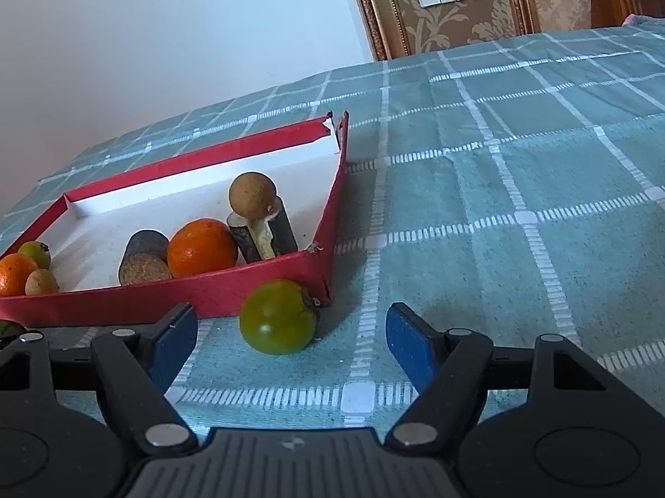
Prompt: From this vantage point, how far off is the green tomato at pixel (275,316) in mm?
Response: about 173 mm

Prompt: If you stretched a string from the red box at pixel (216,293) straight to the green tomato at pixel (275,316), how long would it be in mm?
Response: about 48 mm

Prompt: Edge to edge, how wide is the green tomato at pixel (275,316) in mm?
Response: about 33 mm

